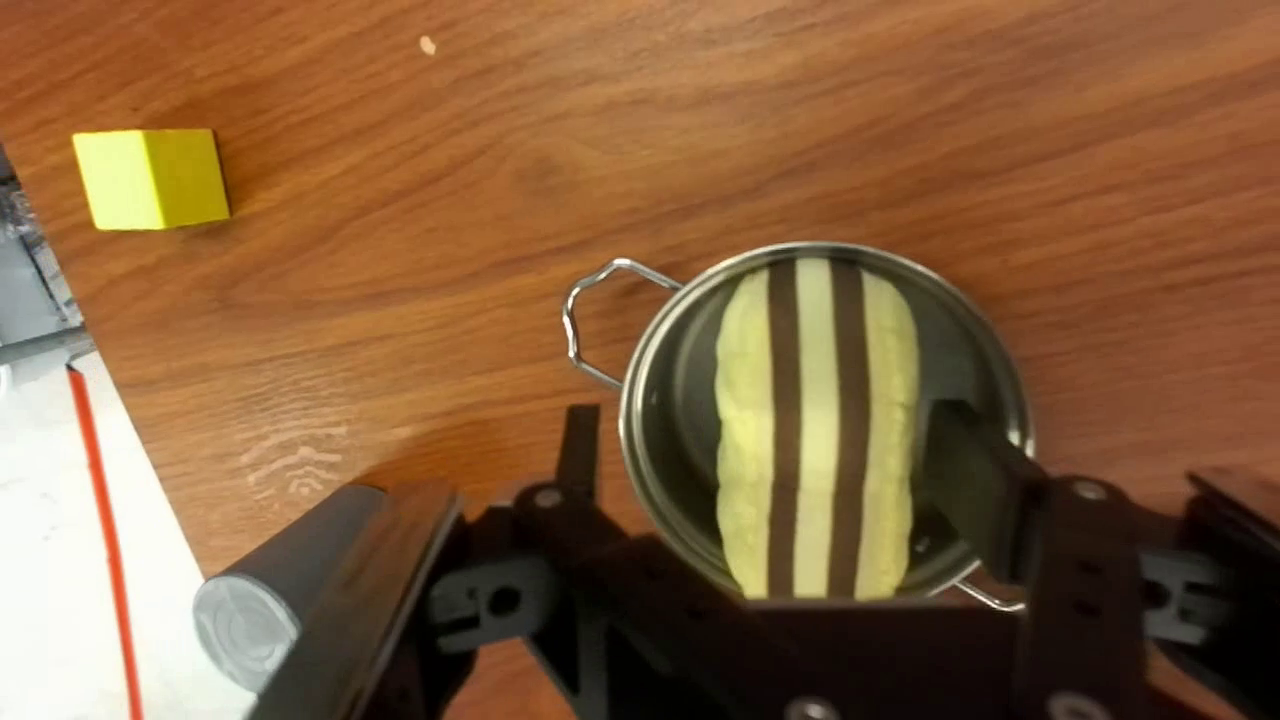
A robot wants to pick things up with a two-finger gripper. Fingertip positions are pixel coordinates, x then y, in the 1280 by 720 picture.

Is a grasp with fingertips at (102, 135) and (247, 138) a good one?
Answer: Yes

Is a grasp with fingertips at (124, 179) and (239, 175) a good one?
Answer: Yes

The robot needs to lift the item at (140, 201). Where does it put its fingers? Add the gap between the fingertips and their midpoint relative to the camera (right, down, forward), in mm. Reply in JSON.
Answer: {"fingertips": [[134, 100], [228, 249]], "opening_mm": 56, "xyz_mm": [-156, -64, 249]}

